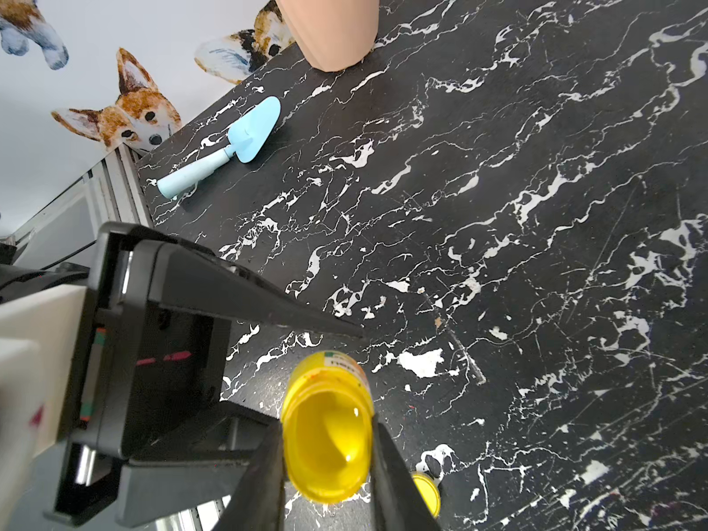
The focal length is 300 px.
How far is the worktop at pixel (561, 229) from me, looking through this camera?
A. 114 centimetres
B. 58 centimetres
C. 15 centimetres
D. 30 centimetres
D
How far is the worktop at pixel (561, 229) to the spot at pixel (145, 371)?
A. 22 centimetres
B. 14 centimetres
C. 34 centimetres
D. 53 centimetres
C
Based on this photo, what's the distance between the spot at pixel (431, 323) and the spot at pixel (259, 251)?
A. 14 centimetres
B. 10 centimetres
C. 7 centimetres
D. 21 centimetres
D
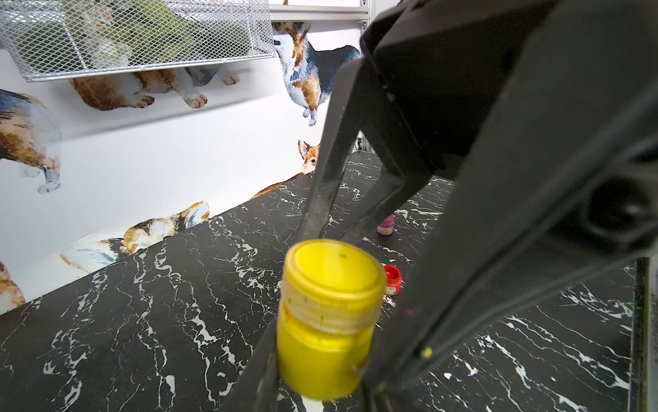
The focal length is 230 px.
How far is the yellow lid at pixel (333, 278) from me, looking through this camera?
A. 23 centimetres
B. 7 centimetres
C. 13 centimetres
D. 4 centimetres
B
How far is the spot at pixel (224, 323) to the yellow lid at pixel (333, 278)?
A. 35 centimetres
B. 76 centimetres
A
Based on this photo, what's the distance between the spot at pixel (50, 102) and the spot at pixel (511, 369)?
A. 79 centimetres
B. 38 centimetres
A
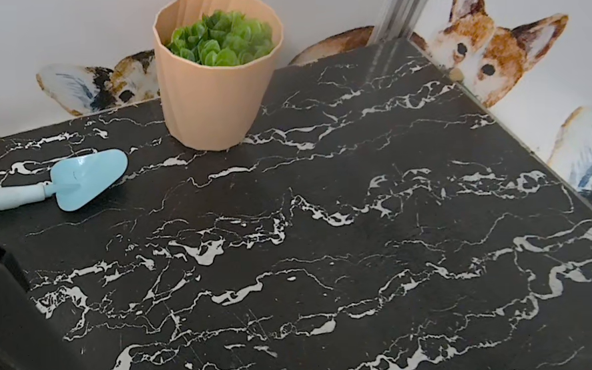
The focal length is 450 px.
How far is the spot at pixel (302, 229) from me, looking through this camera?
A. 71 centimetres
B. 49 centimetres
B
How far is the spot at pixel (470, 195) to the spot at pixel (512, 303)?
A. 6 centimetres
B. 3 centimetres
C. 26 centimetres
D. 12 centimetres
D
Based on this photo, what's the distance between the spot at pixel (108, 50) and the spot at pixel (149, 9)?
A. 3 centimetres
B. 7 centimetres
B
